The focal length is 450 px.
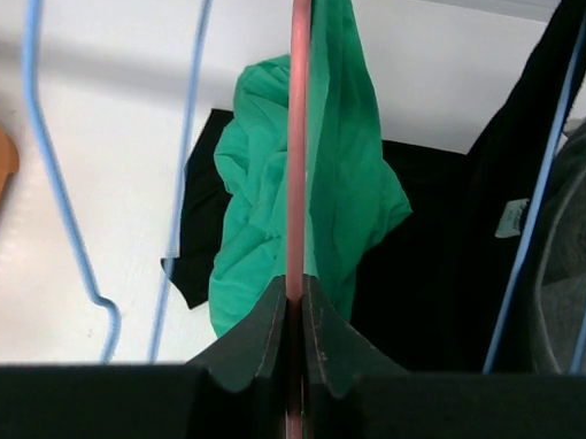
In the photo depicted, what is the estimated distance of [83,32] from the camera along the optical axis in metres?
0.611

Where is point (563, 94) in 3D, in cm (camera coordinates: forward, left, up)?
(21.9, -13.3, 6.1)

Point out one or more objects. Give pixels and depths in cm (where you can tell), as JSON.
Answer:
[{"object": "black garments", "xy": [509, 137], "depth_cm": 25.5}, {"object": "blue hanger", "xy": [39, 113]}, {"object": "pink hanger", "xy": [297, 124]}]

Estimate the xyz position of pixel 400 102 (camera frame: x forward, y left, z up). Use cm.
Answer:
(53.8, -12.8, 13.9)

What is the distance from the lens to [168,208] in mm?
553

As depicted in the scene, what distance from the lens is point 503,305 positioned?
0.198 metres

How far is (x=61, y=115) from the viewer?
0.594 meters

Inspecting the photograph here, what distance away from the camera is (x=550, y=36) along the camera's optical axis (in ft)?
0.755

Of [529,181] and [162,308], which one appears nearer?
[529,181]

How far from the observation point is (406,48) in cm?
54.9

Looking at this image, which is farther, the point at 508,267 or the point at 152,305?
the point at 152,305

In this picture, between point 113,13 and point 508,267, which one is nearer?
point 508,267

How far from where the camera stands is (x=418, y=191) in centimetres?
50.4

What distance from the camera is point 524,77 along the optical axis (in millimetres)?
254

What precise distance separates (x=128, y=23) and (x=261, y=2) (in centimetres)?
18.1

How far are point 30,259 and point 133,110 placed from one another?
22.9 cm

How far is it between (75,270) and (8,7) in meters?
0.390

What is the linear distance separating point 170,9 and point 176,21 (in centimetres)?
2.0
